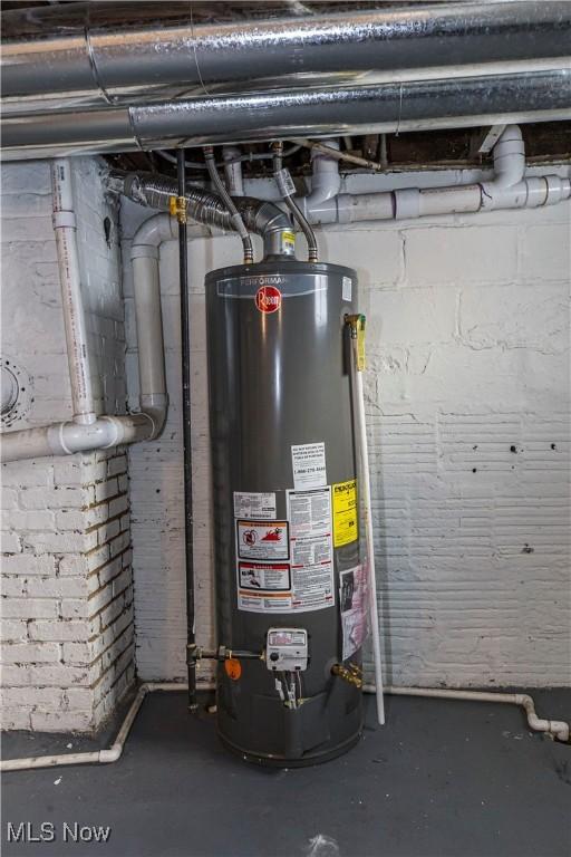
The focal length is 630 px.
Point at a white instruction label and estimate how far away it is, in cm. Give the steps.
Location: (311, 549)
Edges: (310, 490), (312, 609)
Apparent size = sqrt((312 - 310)**2 + (609 - 490)**2) = 119 px
Physical size ~ 33.6 cm
Distance from the camera = focal length * physical size / apparent size = 630 * 33.6 / 119 = 177.9 cm
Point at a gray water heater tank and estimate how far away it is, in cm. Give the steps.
Location: (287, 509)
Edges: (278, 259), (291, 763)
Apparent size = sqrt((291 - 278)**2 + (763 - 259)**2) = 504 px
Physical size ~ 143.4 cm
Distance from the camera = focal length * physical size / apparent size = 630 * 143.4 / 504 = 179.2 cm
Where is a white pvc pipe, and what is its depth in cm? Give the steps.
Location: (368, 528)
Edges: (355, 337), (381, 722)
Apparent size = sqrt((381 - 355)**2 + (722 - 337)**2) = 386 px
Physical size ~ 113.5 cm
Distance from the camera = focal length * physical size / apparent size = 630 * 113.5 / 386 = 185.2 cm
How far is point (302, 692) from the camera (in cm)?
180.9
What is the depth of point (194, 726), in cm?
208.1
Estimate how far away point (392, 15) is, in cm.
132.3
